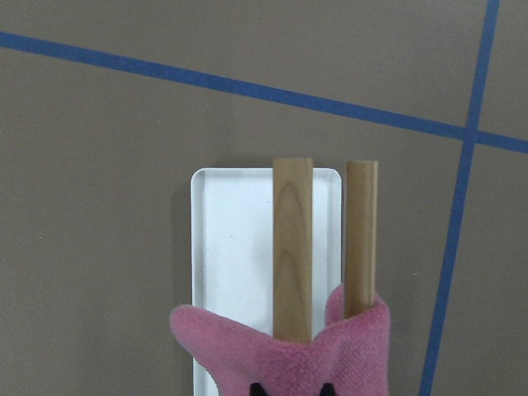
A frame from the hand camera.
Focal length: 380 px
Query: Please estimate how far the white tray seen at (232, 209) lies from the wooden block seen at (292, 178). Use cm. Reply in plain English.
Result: That's roughly 12.4 cm.
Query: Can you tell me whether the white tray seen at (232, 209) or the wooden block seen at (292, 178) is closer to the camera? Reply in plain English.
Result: The wooden block is in front.
